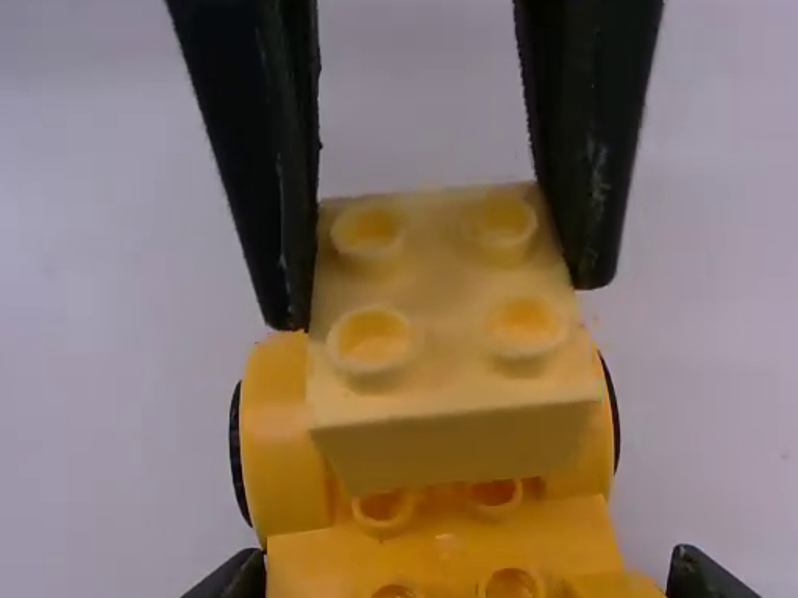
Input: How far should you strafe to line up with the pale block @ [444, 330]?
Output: Something like 0.4 cm to the left.
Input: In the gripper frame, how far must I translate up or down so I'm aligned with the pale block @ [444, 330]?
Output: Target offset 4.5 cm up.
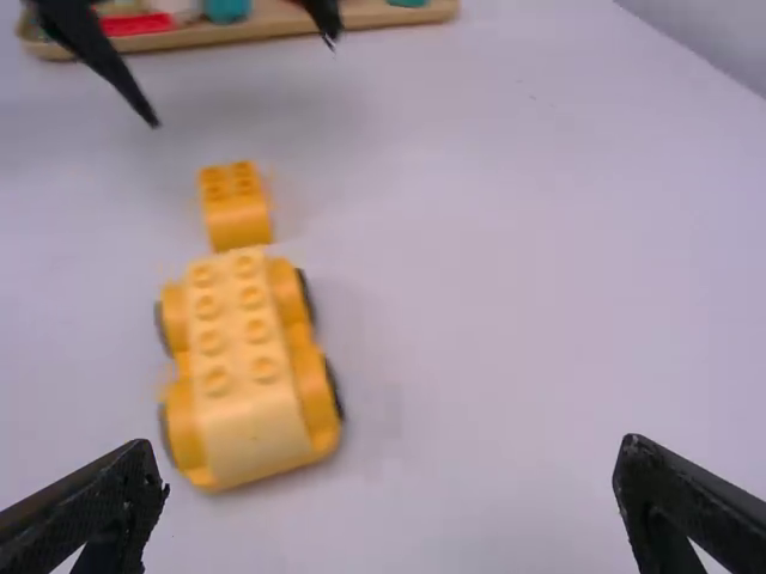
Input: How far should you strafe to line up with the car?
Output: Something like 4.8 cm to the left.
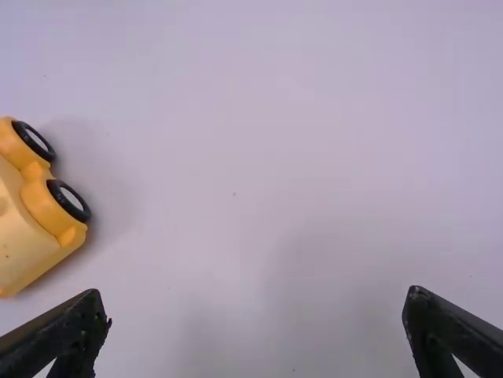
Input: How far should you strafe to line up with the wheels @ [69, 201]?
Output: Something like 9.3 cm to the left.
